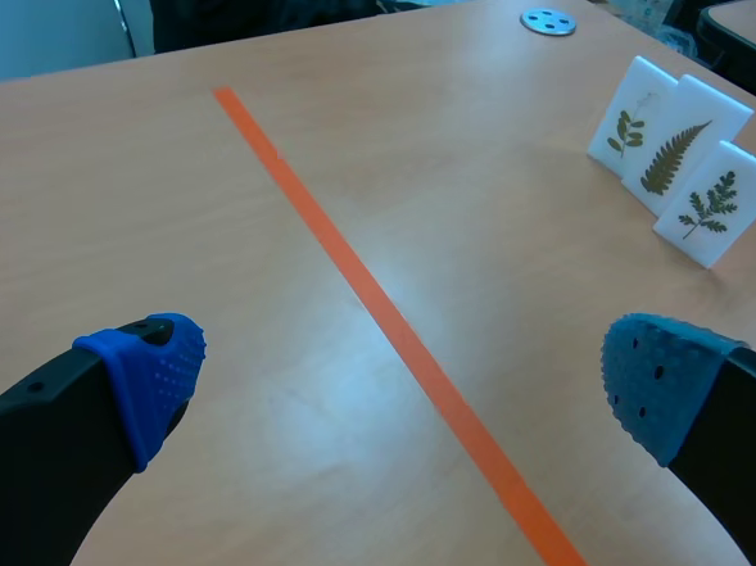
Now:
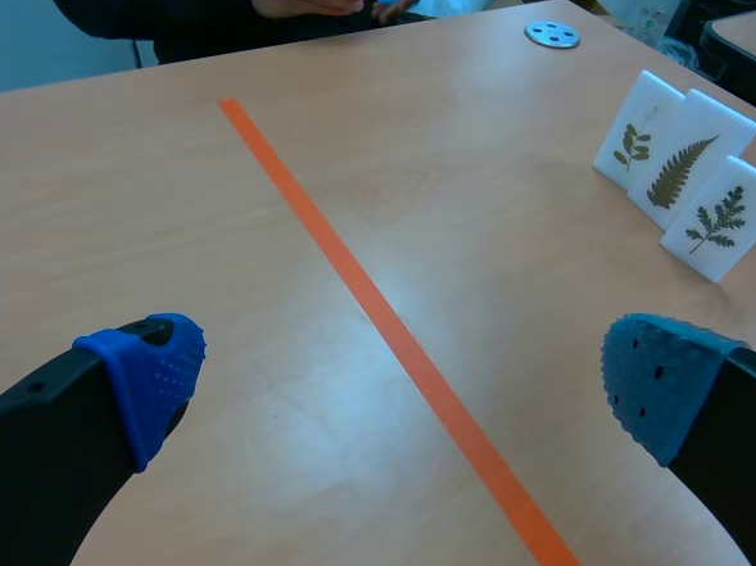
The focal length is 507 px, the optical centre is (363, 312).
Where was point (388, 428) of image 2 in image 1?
[382, 412]
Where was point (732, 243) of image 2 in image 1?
[724, 228]
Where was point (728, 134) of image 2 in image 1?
[721, 119]
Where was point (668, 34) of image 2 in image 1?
[666, 22]
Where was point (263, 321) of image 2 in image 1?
[259, 309]
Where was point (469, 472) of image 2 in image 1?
[461, 456]
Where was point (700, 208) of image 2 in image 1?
[692, 194]
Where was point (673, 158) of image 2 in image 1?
[666, 144]
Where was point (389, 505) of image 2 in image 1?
[383, 487]
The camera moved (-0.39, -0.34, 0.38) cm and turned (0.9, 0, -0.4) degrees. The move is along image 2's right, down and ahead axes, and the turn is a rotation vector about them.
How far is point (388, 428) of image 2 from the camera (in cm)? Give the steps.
Same point in image 1: (382, 412)
Lens distortion: small
With the camera's turn undone = (382, 412) rotated by (-0.9, 0, 0.4) degrees = (381, 420)
Parallax in y = 420 - 428 = -8 px, too small to triangulate
Depth ≈ 31.1 cm
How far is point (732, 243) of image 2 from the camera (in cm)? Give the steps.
Same point in image 1: (724, 228)
Lens distortion: small
With the camera's turn undone = (724, 228) rotated by (-0.9, 0, 0.4) degrees = (724, 239)
Parallax in x = 724 - 732 = -8 px, too small to triangulate
Depth ≈ 39.6 cm
